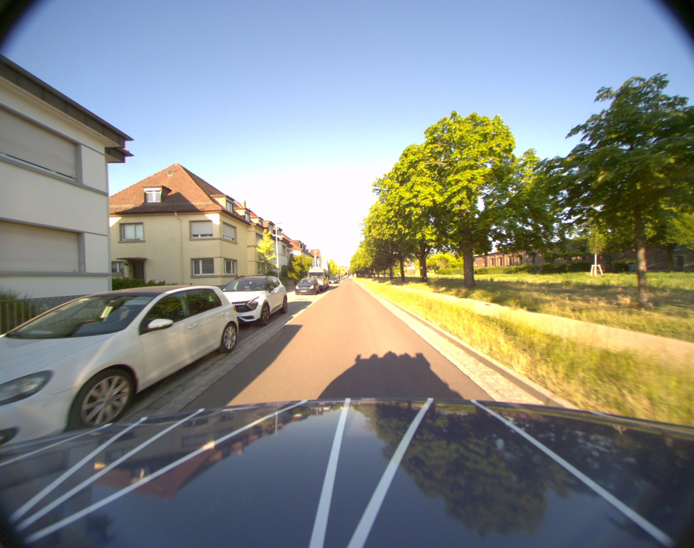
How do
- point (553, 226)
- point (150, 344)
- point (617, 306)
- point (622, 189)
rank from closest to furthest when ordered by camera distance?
point (150, 344) < point (622, 189) < point (617, 306) < point (553, 226)

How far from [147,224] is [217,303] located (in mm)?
19849

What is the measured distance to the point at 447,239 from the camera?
16897mm

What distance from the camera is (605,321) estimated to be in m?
5.87

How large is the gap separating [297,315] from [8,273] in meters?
8.30

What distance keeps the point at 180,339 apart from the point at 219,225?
18.2m

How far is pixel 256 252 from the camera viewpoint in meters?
25.0

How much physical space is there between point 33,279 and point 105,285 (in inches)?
84.9

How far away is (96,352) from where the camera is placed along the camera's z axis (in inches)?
108

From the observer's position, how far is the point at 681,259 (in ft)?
111

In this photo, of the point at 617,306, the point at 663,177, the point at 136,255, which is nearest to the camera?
the point at 663,177

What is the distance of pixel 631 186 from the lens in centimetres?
589

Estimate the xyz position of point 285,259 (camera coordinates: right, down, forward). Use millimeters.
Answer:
(-9421, -2594, 36475)

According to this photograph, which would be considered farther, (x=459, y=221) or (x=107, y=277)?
(x=459, y=221)

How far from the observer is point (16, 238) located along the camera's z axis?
6847 mm

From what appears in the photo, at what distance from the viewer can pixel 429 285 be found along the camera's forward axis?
67.3 feet

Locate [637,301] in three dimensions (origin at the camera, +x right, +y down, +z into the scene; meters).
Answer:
(8.03, 0.70, 6.78)

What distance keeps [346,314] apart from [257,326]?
382 cm

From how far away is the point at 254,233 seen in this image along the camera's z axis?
24.6m

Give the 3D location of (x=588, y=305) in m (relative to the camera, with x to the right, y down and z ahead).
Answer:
(7.20, 0.87, 7.30)

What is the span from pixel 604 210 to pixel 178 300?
38.7 ft

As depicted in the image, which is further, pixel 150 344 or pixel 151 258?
pixel 151 258

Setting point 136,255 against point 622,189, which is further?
point 136,255
